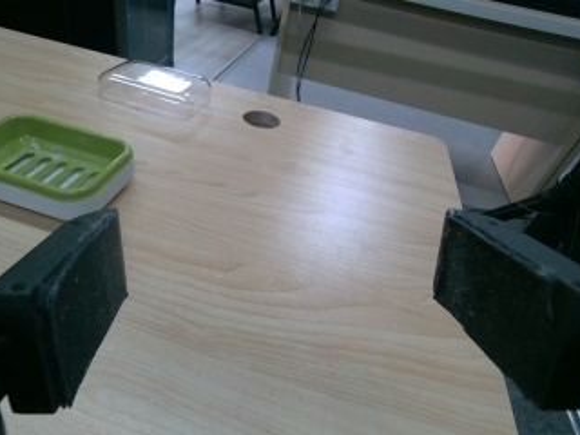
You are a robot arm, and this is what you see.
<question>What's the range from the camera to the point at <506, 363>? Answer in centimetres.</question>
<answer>8.4 cm</answer>
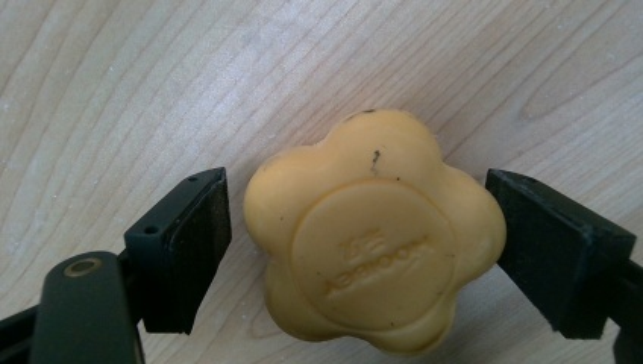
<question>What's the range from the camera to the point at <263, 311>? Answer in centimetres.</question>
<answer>11.9 cm</answer>
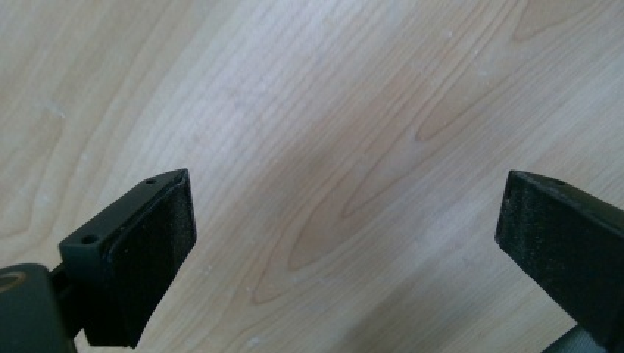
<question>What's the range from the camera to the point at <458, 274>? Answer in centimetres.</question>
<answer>16.0 cm</answer>
